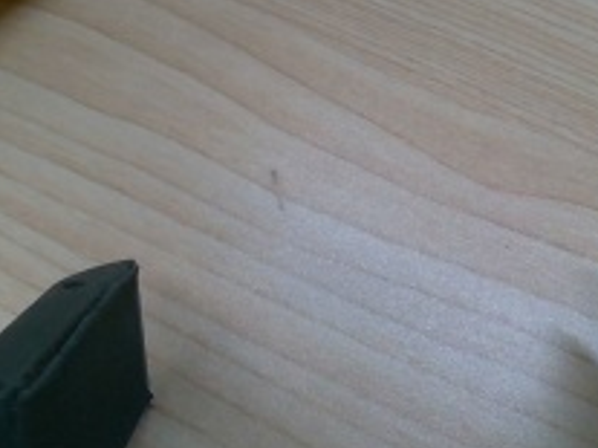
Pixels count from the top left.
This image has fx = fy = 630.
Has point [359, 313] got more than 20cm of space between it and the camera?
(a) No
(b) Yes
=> a
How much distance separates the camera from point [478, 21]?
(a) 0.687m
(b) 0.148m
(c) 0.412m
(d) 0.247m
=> b
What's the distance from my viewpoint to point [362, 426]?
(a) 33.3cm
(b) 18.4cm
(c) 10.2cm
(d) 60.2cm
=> c
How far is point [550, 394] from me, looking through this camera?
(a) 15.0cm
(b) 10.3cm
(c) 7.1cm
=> b
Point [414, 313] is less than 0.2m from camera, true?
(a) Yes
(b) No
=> a
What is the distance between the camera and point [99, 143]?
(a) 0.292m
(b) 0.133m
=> b
